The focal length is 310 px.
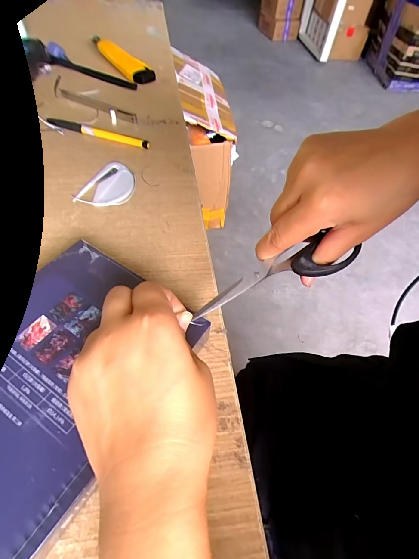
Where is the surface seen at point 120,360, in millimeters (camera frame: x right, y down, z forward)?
(-43, 39, 147)

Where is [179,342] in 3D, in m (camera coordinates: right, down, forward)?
(-0.015, 0.031, 0.152)

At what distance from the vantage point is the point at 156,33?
0.624 metres

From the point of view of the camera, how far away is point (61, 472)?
158 millimetres

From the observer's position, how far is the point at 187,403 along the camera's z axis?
5.42 inches

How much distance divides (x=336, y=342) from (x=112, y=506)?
1.088 m

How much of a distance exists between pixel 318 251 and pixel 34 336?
0.200m

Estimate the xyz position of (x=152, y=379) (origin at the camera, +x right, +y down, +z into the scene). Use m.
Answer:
(-0.026, 0.046, 0.140)

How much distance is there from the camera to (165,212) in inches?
12.38

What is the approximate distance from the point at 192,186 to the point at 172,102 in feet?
0.638

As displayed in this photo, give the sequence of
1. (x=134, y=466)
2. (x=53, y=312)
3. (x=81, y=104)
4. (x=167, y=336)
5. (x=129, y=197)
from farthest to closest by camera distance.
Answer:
(x=81, y=104) → (x=129, y=197) → (x=53, y=312) → (x=167, y=336) → (x=134, y=466)

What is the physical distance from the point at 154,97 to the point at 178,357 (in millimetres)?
445

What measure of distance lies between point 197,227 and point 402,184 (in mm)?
178

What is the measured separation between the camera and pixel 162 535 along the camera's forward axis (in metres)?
0.107

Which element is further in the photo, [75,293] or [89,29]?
[89,29]

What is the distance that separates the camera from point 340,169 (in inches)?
6.93

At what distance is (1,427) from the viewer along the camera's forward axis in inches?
6.62

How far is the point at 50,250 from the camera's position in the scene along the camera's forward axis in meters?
0.275

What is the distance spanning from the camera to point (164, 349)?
0.484 ft

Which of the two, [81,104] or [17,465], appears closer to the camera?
[17,465]

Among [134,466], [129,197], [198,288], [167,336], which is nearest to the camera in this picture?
[134,466]

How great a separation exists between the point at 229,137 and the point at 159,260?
899 millimetres

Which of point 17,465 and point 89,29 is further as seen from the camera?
point 89,29
